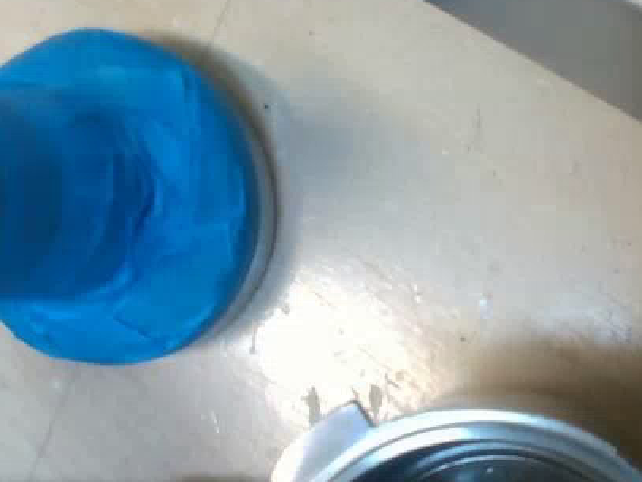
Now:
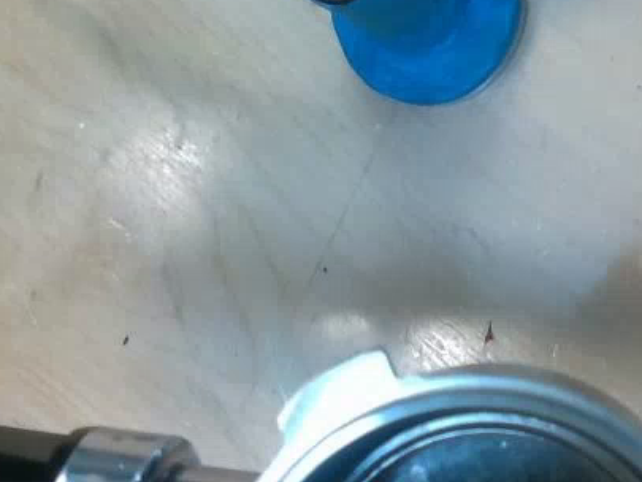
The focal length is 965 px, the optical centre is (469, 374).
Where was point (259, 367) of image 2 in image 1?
out of view
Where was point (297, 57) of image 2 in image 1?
out of view
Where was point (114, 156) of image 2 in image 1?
out of view
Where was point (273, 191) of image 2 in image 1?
out of view
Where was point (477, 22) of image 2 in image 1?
[173, 247]
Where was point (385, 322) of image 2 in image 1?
out of view
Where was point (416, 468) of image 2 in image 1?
moved
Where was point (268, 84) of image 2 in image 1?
out of view
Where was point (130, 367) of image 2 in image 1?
out of view
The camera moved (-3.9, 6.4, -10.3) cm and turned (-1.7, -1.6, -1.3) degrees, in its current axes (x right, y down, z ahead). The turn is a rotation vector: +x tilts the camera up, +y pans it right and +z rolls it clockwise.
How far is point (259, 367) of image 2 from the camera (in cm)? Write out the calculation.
In image 1: out of view, so can't triangulate
Depth ≈ 29.2 cm
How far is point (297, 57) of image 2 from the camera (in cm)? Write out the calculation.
In image 1: out of view, so can't triangulate
Depth ≈ 27.3 cm
